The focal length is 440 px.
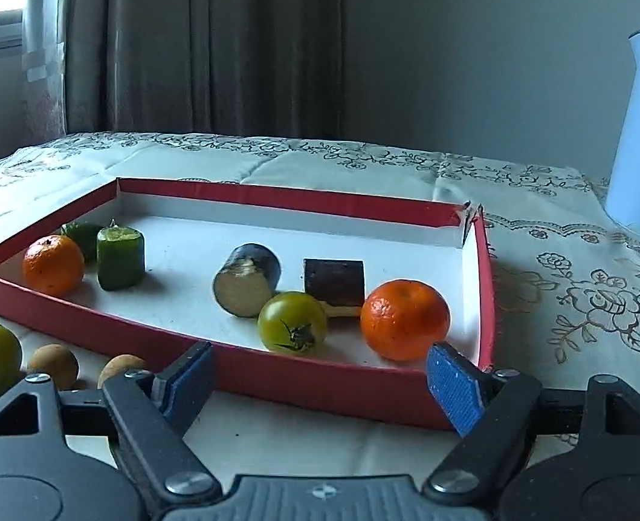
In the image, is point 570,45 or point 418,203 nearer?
point 418,203

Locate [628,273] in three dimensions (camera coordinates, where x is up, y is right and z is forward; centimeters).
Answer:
(-1.3, 25.8, 31.7)

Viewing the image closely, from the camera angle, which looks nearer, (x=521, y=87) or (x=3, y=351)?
(x=3, y=351)

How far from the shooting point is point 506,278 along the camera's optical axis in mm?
314

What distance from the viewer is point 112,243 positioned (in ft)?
0.900

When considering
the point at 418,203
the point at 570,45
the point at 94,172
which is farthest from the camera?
the point at 570,45

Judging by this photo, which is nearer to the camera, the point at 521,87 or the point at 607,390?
the point at 607,390

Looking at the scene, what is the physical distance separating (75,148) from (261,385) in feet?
2.040

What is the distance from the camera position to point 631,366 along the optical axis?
21.6 centimetres

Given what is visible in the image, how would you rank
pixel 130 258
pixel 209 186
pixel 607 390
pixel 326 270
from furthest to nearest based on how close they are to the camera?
pixel 209 186 > pixel 130 258 > pixel 326 270 > pixel 607 390

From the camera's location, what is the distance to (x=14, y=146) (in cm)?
84.2

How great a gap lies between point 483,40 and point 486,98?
0.158m

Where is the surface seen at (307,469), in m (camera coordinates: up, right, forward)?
(-0.085, -0.005, 0.170)

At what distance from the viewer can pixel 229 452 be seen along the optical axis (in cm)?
17.6

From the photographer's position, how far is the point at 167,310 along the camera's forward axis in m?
0.266

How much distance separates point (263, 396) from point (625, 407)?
0.156 metres

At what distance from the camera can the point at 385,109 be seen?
128.8cm

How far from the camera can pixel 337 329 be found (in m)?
0.254

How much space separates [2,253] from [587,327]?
1.322 ft

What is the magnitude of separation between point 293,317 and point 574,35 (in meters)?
1.070

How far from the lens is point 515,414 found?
75mm

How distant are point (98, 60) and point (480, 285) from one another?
0.883 m

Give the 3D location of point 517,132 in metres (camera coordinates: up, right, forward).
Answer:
(0.327, 0.513, 1.063)
